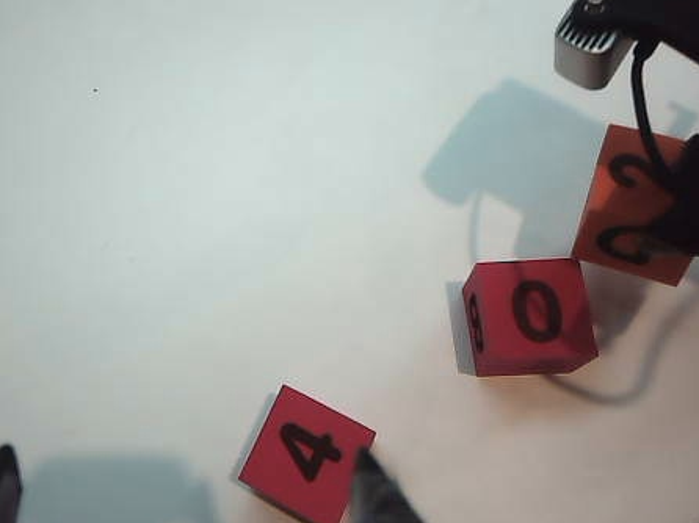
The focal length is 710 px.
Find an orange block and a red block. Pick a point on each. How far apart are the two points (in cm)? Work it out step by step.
Orange block: at (626, 199), depth ~ 33.3 cm
Red block: at (303, 458), depth ~ 34.4 cm
Gap in the image plane ~ 19.5 cm
Depth gap = 34.4 - 33.3 = 1.1 cm
Total distance = sqrt(gap in the image plane**2 + depth gap**2) = sqrt(19.5**2 + 1.1**2) = 19.5 cm
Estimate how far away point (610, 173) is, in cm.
34.2
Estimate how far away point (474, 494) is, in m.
0.37
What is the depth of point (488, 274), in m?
0.37
